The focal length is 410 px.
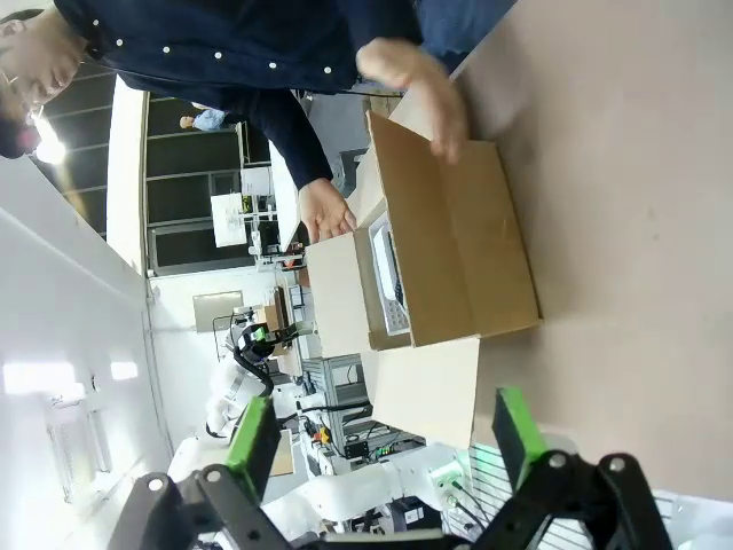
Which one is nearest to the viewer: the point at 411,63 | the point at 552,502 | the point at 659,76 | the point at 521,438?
the point at 552,502

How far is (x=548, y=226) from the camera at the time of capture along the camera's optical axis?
459mm

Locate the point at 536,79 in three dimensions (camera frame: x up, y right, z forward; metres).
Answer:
(0.244, 0.202, 0.429)

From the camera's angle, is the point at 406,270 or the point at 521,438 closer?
the point at 521,438

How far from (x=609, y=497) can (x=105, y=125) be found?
236.46 inches

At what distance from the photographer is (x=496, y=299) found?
46.6 centimetres

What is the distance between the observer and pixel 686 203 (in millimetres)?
283

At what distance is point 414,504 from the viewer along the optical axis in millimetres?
2065

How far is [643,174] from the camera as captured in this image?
0.32m

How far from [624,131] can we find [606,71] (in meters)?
0.07

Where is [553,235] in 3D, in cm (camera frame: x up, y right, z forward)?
(5.6, 21.8, 45.4)

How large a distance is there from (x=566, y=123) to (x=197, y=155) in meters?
5.92

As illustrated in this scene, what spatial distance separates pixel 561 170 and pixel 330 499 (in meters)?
0.80

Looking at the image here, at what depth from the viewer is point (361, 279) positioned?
791mm

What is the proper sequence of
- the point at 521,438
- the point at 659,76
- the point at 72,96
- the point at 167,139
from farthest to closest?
the point at 167,139 → the point at 72,96 → the point at 659,76 → the point at 521,438

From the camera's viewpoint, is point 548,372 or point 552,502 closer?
point 552,502

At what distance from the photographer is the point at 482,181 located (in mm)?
498

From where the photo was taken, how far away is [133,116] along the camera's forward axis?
4.72 meters

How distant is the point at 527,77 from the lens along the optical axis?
0.44 m

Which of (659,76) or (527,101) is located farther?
(527,101)

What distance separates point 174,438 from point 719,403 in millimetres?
6035

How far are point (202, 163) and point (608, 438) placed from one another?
19.732 ft

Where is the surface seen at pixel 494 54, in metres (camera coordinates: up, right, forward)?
(0.311, 0.171, 0.488)
